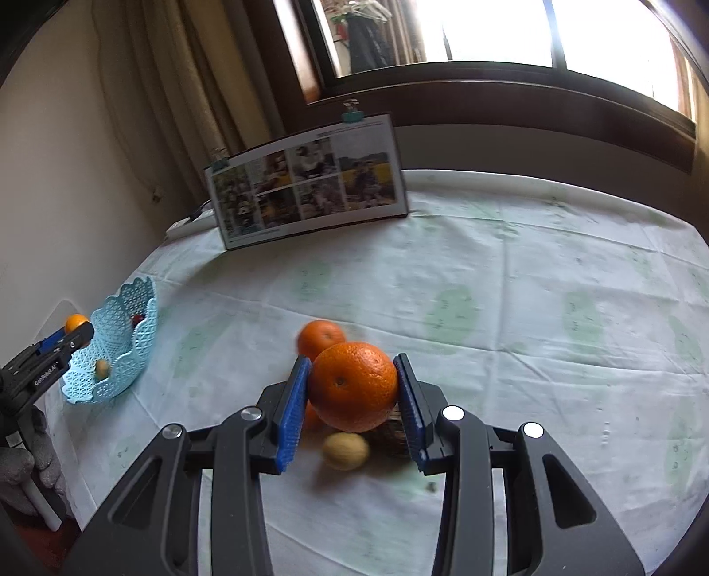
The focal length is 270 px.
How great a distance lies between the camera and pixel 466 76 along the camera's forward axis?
19.87 inches

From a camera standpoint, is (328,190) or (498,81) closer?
(328,190)

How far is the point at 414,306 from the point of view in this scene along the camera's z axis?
23.6 cm

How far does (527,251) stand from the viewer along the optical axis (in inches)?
9.70

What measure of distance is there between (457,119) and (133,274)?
865 mm

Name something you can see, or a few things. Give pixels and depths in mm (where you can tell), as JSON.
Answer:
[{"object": "small pale fruit", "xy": [102, 368]}, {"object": "tangerine", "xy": [320, 339], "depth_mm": 195}, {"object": "pale yellow-brown round fruit", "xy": [345, 451], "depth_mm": 139}]

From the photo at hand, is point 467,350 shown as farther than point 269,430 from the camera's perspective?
Yes

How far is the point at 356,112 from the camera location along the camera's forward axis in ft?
0.978

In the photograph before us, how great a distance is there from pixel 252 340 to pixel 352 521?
0.186 meters

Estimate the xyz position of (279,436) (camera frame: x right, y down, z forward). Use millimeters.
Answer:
(-21, 41, 68)

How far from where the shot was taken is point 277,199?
14.43 inches

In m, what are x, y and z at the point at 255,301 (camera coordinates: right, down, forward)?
(-0.110, 0.011, 0.295)

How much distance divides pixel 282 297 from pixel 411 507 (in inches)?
9.22

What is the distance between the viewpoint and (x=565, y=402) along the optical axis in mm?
134

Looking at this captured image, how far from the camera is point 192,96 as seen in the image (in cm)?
54.4

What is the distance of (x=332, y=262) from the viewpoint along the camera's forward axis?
0.313 m

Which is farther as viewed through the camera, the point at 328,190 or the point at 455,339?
the point at 328,190
